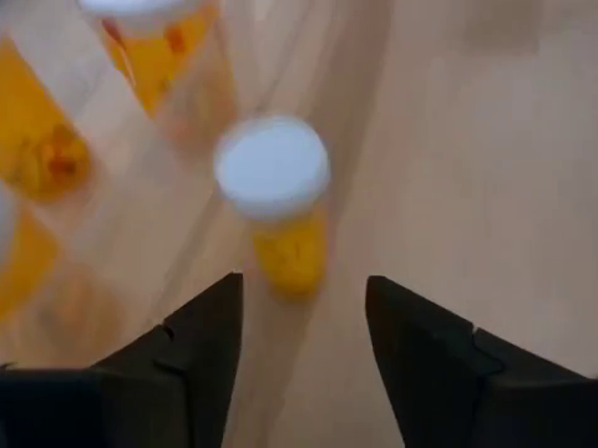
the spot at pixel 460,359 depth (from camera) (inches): 2.5
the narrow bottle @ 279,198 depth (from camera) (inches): 3.6
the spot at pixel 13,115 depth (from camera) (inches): 5.7
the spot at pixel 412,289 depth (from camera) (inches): 5.5
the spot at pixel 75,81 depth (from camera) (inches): 8.3
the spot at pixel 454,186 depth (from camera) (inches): 6.2
